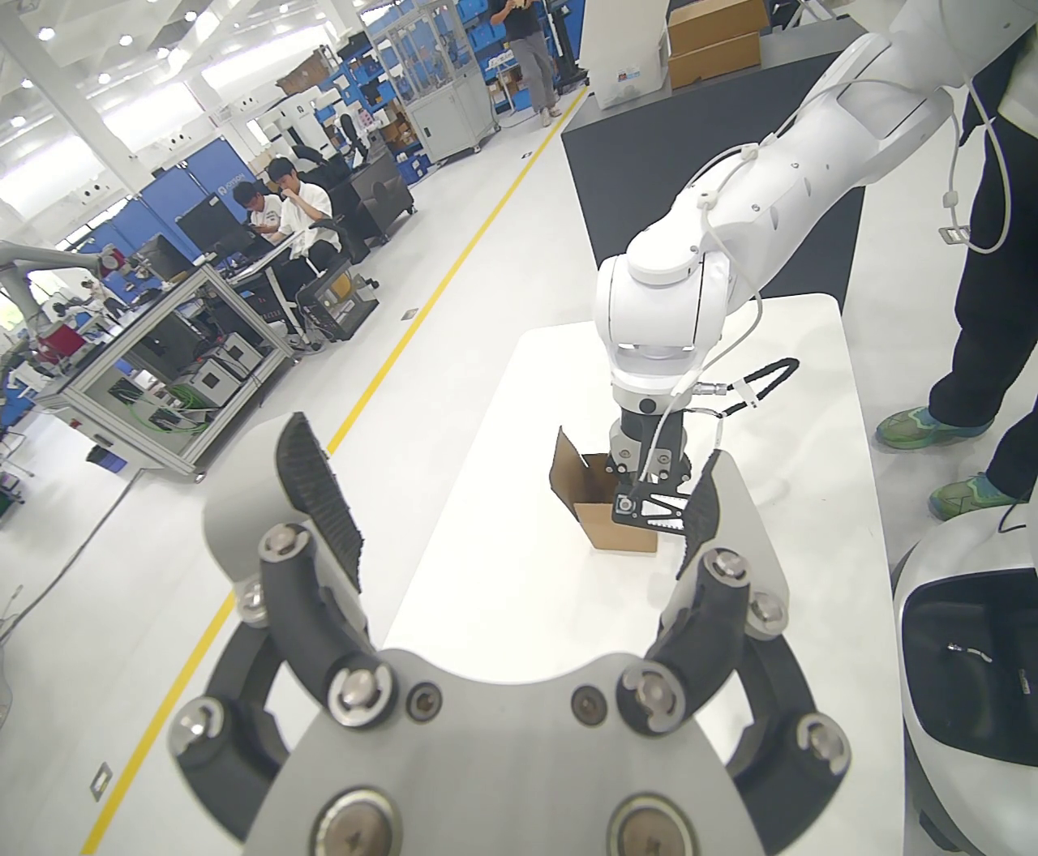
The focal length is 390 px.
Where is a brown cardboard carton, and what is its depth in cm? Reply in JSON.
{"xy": [740, 52], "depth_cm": 83.0}
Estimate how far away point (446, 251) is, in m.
3.39
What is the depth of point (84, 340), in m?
2.31
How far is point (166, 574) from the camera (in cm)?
212.0
